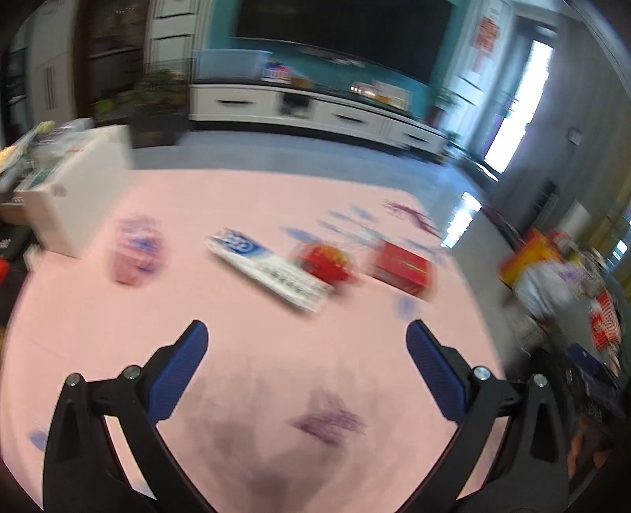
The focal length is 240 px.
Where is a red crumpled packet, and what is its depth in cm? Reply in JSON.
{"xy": [325, 260], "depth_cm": 25.8}
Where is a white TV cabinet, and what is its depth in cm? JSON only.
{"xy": [316, 110], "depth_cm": 154.3}
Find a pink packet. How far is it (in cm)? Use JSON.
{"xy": [136, 254], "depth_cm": 22.3}
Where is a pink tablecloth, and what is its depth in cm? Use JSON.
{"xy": [237, 355], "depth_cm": 21.2}
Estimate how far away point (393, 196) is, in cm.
47.7
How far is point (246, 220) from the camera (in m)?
0.34
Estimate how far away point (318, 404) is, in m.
0.19
